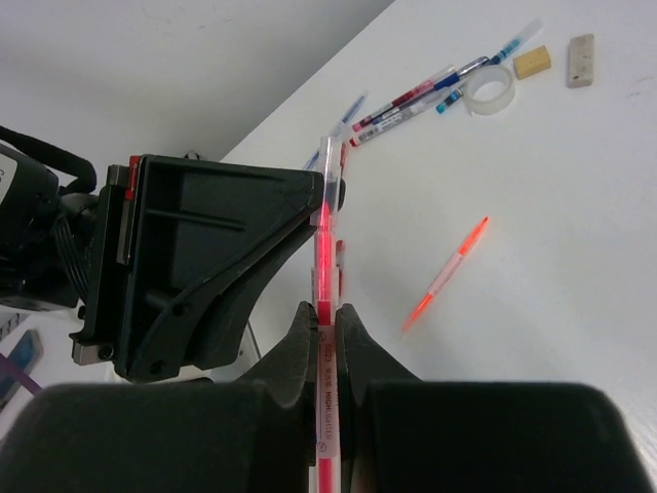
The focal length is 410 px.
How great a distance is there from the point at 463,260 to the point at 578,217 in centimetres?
10.5

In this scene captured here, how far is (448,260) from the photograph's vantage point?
397 mm

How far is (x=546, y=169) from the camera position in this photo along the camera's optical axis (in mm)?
380

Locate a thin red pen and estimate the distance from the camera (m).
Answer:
(326, 257), 0.144 m

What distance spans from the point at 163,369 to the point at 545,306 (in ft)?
0.98

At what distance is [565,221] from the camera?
0.35m

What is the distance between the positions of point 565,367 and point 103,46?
2.223 ft

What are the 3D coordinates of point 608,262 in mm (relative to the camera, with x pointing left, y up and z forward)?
(-224, -11, 327)

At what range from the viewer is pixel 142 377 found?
0.18 meters

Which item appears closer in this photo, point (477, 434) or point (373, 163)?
point (477, 434)

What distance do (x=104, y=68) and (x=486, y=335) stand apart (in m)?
0.62

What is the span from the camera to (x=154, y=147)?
0.70 meters

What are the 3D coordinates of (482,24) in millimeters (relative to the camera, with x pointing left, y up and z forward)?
(-179, 270, 480)

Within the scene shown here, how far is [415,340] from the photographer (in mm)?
386

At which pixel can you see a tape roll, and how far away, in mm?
[491,90], 440 mm

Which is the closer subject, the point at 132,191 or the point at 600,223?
the point at 132,191

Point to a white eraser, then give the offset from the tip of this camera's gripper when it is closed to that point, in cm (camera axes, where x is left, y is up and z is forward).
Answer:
(581, 61), offset (-24.4, 20.7, 24.1)

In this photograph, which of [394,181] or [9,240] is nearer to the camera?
[9,240]

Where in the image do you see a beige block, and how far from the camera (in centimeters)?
[532,62], 41.6 centimeters

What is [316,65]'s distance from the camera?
706 mm

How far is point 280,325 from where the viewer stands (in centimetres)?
47.7
